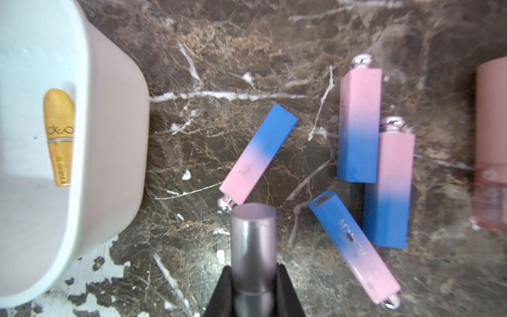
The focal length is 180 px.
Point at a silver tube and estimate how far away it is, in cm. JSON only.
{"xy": [252, 217], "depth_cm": 7.7}
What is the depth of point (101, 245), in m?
0.157
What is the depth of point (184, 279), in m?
0.149
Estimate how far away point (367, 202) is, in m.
0.126
